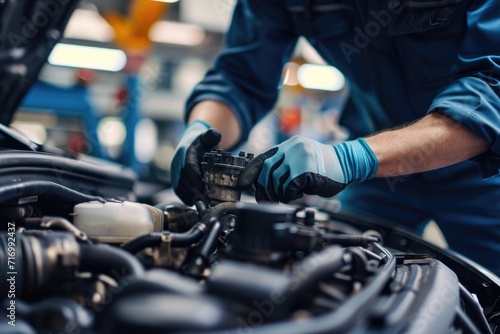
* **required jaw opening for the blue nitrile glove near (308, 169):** 10cm
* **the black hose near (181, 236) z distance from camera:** 110cm
